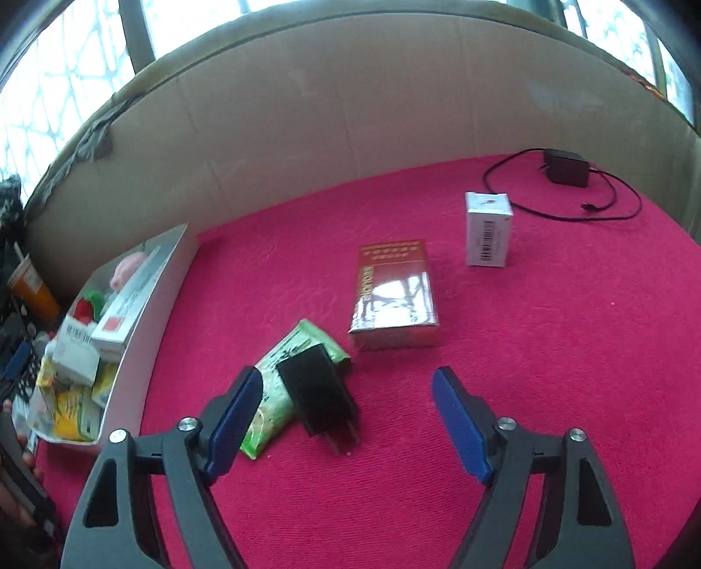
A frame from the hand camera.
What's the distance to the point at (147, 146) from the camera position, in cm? Somewhere near 27.1 cm.
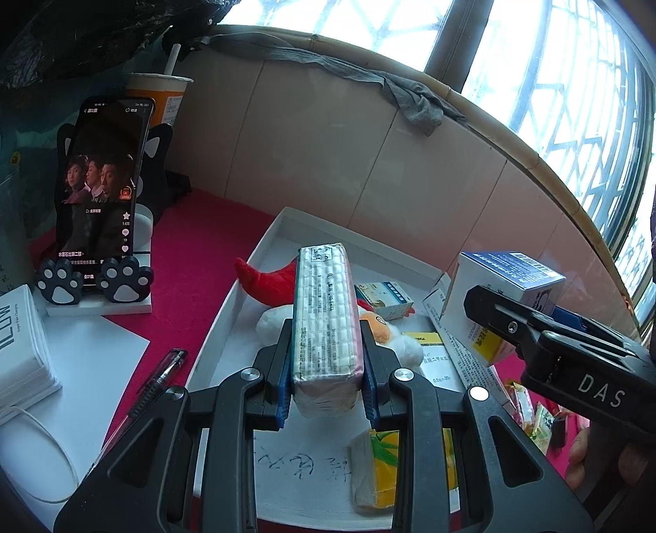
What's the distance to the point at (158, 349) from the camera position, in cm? Somewhere near 14.5 cm.
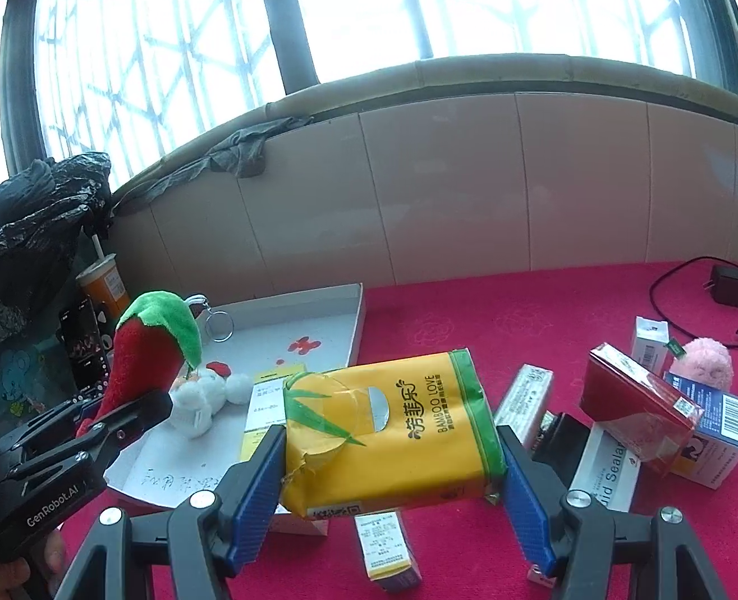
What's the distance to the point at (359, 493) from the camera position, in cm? Somewhere near 9.3 cm.
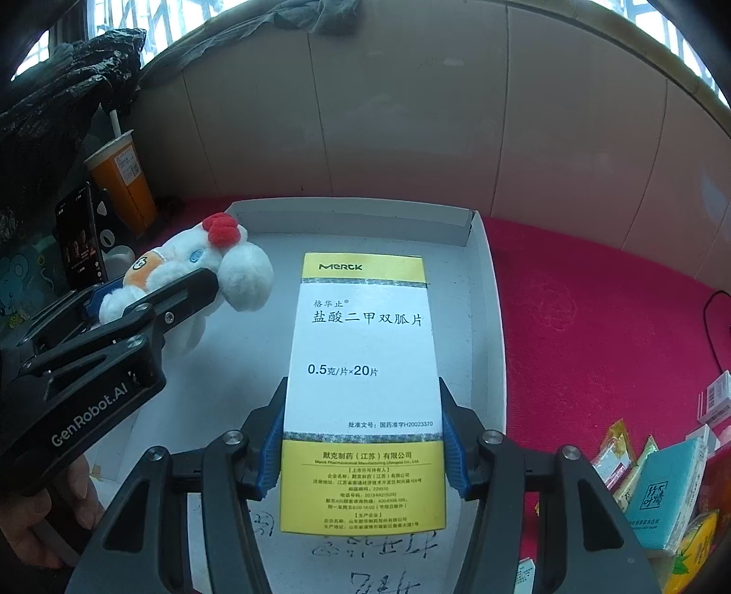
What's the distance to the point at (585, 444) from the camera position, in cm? Somewhere near 13.0 cm.
